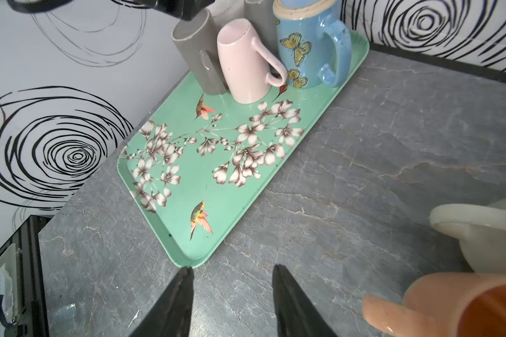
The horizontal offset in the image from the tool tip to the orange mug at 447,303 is 15 centimeters to the right.
